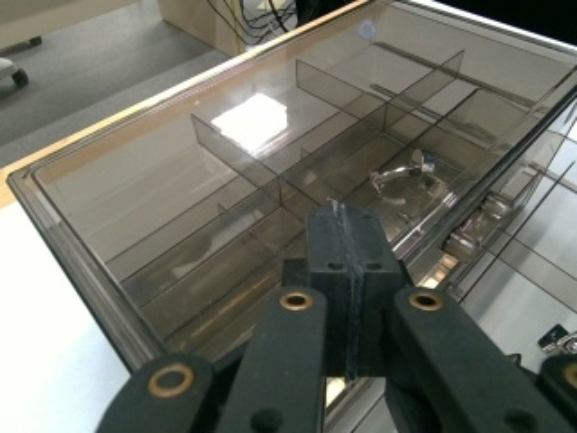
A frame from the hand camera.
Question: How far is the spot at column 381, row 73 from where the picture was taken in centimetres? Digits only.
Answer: 26.5

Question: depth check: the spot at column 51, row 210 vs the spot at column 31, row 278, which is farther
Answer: spot at column 31, row 278

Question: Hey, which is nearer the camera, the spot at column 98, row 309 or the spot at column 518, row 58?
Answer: spot at column 98, row 309

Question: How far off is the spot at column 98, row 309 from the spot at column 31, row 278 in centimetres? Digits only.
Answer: 16.9

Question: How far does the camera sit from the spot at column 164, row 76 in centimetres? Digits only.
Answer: 151.6

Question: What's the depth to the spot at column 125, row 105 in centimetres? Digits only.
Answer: 140.5

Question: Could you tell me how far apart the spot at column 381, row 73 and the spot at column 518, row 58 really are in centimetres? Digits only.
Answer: 8.8

